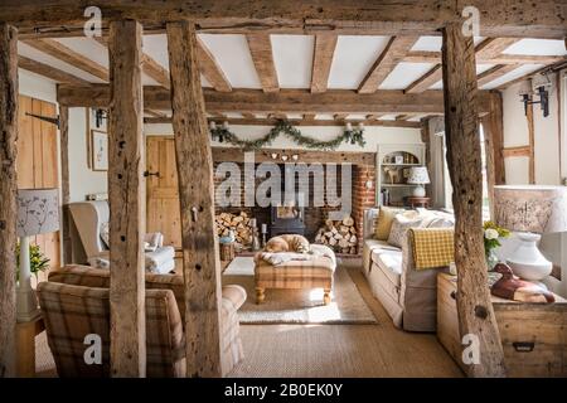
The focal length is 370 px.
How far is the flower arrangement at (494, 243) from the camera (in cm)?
274.4
